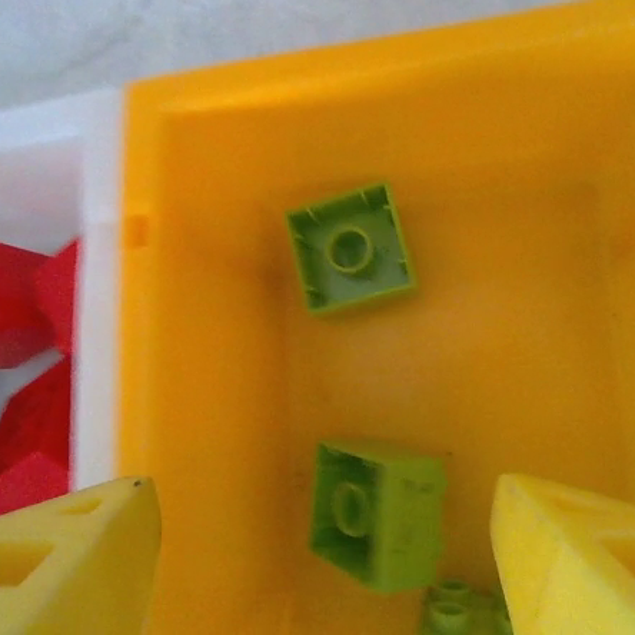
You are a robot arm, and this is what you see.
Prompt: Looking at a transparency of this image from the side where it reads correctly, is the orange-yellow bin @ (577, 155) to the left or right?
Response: Right

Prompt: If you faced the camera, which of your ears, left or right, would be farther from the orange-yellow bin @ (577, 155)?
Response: Right

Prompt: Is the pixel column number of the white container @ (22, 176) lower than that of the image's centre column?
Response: Yes

